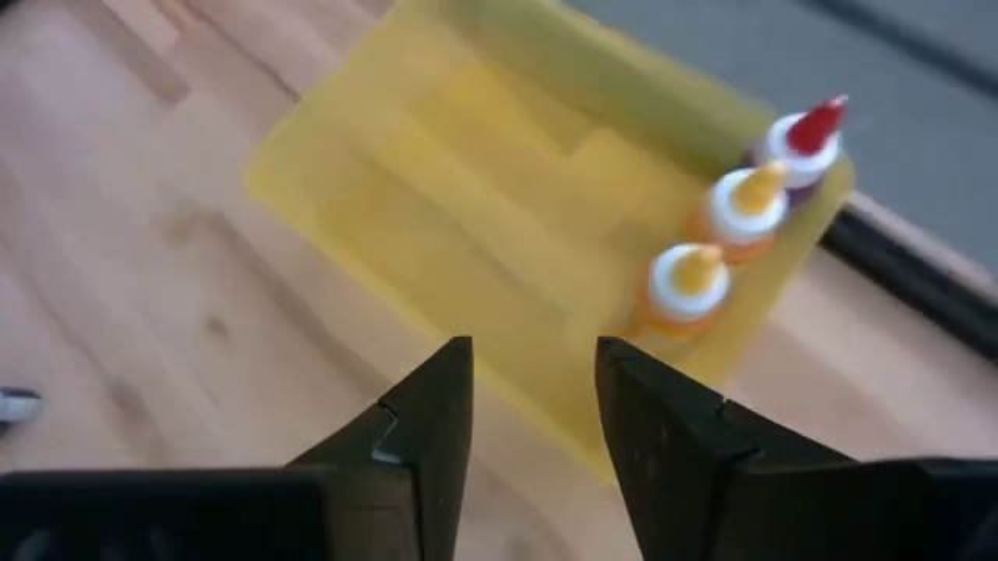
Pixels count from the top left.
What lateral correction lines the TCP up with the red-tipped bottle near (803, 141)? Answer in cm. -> 11.0 to the right
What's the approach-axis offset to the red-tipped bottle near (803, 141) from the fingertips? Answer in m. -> 0.108
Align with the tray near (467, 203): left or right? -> left
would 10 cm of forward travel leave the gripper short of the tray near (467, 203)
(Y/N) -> Y
